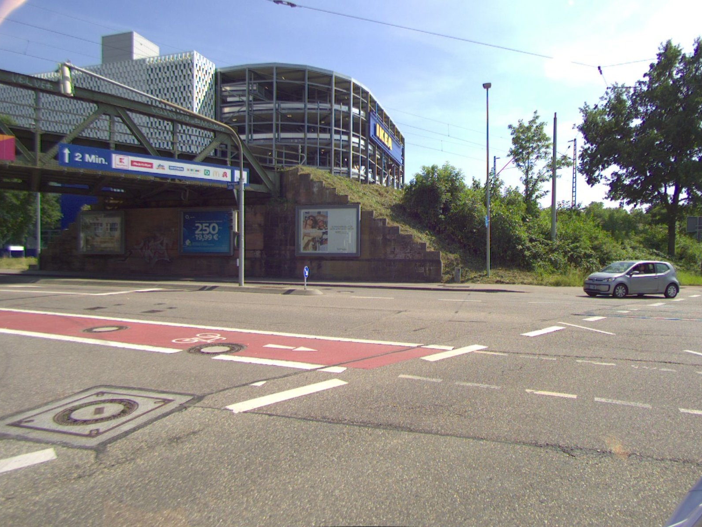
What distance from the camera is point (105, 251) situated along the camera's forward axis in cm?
2983

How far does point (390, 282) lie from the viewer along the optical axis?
22348 millimetres

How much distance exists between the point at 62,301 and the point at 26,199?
38.9 m

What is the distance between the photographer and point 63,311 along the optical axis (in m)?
11.2

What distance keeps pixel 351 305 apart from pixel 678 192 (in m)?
42.5

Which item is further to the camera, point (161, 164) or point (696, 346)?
point (161, 164)

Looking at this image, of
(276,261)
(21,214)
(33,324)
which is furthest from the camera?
(21,214)

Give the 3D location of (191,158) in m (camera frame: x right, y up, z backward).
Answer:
(-8.78, 5.58, -24.35)

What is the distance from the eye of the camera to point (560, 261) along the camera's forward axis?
23.6m

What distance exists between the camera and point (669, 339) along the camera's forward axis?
7637mm

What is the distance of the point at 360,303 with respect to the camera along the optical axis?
13303 millimetres

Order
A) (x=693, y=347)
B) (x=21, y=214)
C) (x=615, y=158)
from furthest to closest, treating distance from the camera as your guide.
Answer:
(x=21, y=214) > (x=615, y=158) > (x=693, y=347)

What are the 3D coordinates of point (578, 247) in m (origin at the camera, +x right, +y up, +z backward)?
(13.01, 0.89, -24.36)

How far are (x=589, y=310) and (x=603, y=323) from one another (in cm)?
230

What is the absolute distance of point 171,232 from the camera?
28.5 metres

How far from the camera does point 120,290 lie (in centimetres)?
1654

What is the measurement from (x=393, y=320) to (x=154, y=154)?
1836 centimetres

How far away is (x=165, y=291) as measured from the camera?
16.6 m

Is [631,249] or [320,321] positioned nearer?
[320,321]

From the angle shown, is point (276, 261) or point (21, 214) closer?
point (276, 261)

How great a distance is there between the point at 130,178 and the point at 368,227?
12409mm

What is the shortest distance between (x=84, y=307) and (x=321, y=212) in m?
14.5

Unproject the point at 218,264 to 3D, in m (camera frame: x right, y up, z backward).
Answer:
(-8.20, -0.05, -27.42)
